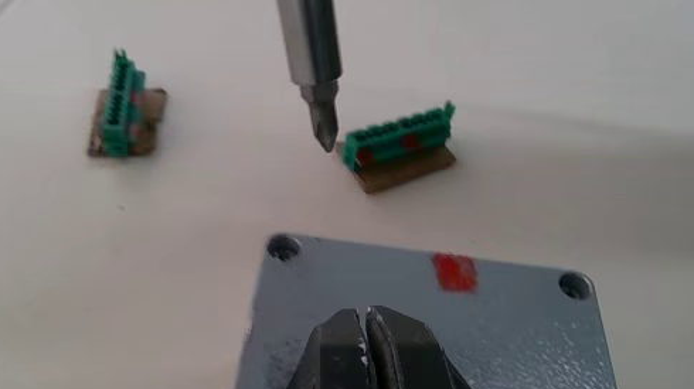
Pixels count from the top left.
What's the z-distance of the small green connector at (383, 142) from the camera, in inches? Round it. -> 7 inches
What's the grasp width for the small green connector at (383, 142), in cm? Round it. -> 1 centimeter
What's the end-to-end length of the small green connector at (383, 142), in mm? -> 41 millimeters
